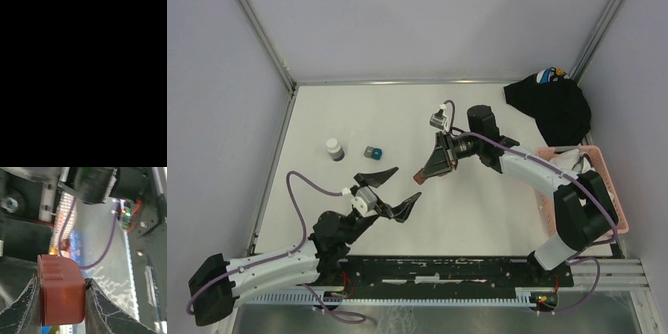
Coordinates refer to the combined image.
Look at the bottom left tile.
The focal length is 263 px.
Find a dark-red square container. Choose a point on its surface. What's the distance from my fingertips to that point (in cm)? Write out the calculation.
Where the fingertips would meet: at (65, 283), depth ≈ 14.9 cm
Dark-red square container: at (62, 290), depth ≈ 12.5 cm
Ahead = object depth - fingertip depth = 12.5 - 14.9 = -2.4 cm
Right of the fingertips ≈ -0.1 cm
Down from the fingertips ≈ 0.1 cm
Distance = sqrt(ahead^2 + right^2 + down^2) = sqrt((-2.4)^2 + (-0.1)^2 + 0.1^2) = 2.4 cm
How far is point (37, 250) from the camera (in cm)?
25.0
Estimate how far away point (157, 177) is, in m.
0.460
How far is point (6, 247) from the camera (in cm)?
25.3
